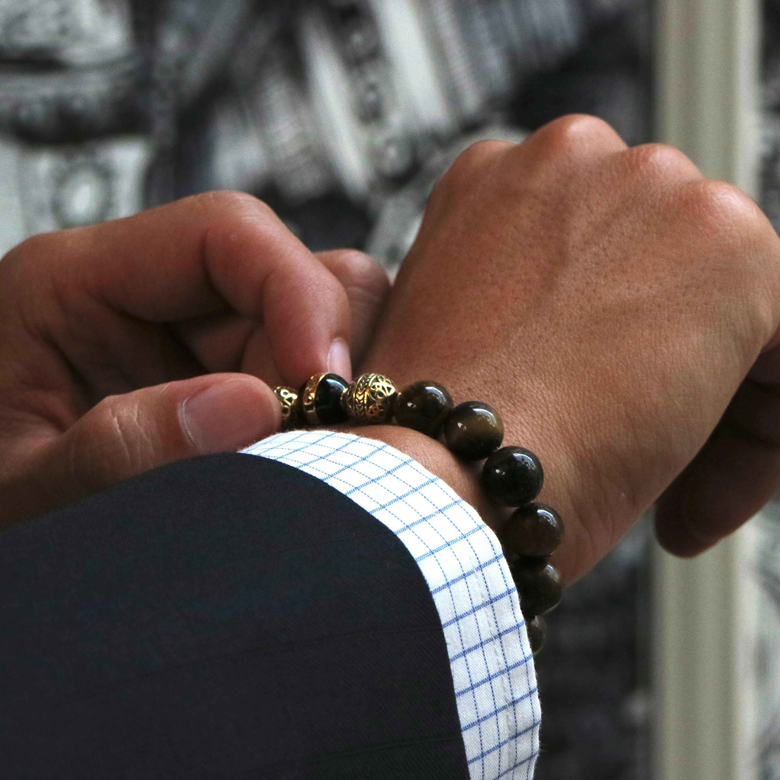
1. Determine the physical width of the gold filigree bead at [370, 399]. Measure in millimeters. No need to be exact.
11
2. Estimate the camera's range to the gold filigree bead at [370, 399]. Measure in millimeters. No need to be exact.
260
